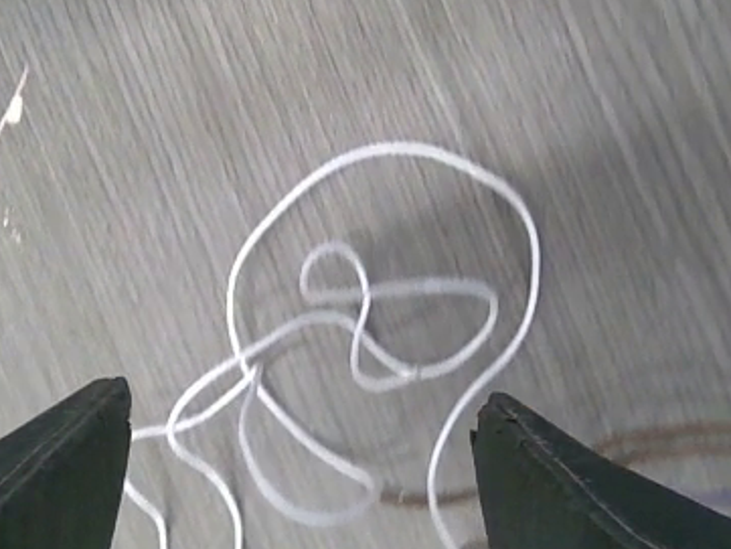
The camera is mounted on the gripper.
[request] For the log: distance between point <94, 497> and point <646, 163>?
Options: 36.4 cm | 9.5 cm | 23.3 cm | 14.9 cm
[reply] 14.9 cm
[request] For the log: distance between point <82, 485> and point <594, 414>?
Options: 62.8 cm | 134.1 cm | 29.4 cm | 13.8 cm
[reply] 13.8 cm
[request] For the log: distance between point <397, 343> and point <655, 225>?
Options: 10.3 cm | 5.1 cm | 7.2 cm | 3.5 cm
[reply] 7.2 cm
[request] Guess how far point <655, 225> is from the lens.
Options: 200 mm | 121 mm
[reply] 200 mm
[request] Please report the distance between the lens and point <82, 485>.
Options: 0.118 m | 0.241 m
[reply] 0.118 m
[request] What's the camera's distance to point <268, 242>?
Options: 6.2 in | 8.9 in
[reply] 8.9 in
